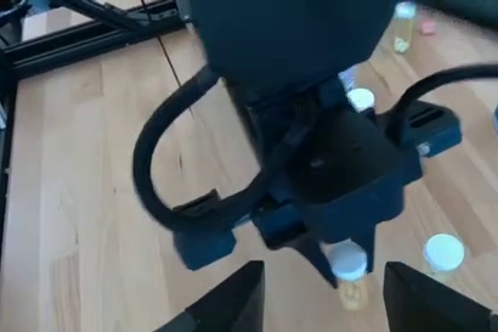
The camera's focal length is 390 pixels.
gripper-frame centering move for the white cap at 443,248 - Right by 10 centimeters / down by 7 centimeters.
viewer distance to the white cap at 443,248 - 28 centimeters.
